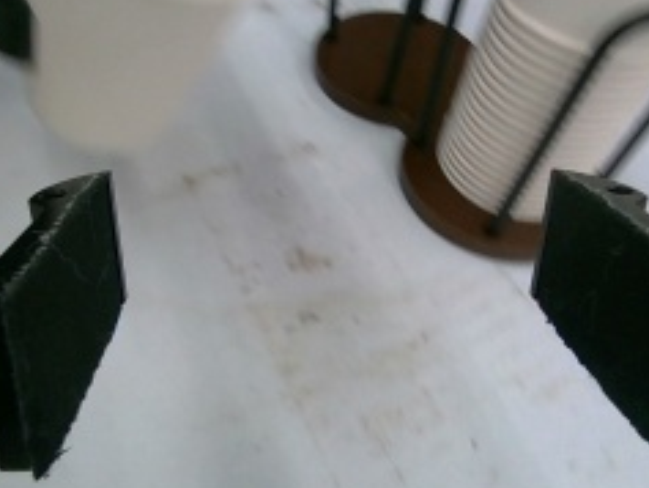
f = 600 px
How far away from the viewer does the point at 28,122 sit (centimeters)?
Approximately 31.4 centimeters.
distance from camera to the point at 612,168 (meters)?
Close to 0.299 meters.
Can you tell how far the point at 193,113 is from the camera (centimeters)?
Roughly 33.3 centimeters from the viewpoint.
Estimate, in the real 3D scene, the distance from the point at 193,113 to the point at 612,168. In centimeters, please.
That's roughly 21.9 centimeters.
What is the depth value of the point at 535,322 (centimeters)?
Roughly 27.4 centimeters from the viewpoint.
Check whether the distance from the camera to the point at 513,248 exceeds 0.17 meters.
Yes.
